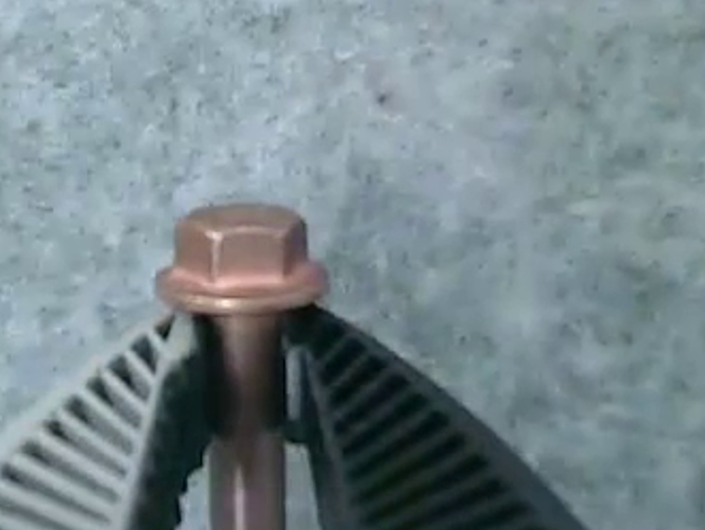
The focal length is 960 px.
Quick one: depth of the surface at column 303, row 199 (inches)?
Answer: 6.1 in.
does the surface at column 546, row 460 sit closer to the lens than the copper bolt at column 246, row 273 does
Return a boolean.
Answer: False
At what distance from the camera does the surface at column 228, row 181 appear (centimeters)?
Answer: 15.6 cm.
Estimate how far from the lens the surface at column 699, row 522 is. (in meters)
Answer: 0.149 m.
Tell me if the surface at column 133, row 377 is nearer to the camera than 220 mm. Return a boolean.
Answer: True
